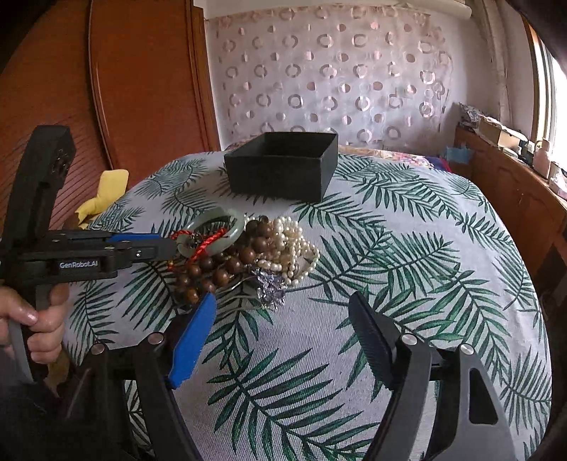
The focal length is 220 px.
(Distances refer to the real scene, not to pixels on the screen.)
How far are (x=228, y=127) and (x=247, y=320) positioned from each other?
2.435 m

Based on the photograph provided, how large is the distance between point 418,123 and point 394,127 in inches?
9.96

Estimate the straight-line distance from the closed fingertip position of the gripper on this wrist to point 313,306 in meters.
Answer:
0.035

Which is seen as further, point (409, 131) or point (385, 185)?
point (409, 131)

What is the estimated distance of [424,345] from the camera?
0.061 metres

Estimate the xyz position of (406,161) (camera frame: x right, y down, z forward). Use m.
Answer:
(0.744, -0.465, 1.101)

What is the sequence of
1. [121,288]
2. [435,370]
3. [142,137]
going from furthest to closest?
[142,137], [121,288], [435,370]

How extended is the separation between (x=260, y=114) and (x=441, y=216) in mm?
2181

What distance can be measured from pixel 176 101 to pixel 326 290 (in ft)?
4.271

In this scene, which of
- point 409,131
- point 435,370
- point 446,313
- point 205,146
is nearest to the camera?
point 435,370

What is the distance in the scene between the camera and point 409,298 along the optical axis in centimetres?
14.6

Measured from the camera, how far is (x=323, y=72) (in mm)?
1529

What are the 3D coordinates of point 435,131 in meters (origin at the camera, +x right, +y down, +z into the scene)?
(1.429, -1.003, 1.489)

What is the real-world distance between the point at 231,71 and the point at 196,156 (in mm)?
1967

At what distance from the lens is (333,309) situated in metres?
0.150

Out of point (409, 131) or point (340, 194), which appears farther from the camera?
point (409, 131)

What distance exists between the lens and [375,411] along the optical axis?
89 millimetres

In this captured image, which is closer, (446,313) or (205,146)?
(446,313)

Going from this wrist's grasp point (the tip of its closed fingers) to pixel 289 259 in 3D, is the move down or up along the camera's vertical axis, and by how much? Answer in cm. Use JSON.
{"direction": "up", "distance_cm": 2.0}

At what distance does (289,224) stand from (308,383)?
5.30 inches

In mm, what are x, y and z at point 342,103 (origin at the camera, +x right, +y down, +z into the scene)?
(547, -1246, 1677)

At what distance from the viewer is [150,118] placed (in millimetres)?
822

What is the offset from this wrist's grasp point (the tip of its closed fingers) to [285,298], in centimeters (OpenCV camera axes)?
(0.1, 0.8, 3.2)

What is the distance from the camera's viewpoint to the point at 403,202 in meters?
0.246

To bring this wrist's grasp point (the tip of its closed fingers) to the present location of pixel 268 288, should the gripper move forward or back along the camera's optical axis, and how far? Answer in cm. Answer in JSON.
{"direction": "forward", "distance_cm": 2.2}

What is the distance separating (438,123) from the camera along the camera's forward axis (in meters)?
1.426

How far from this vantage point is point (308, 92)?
5.555 ft
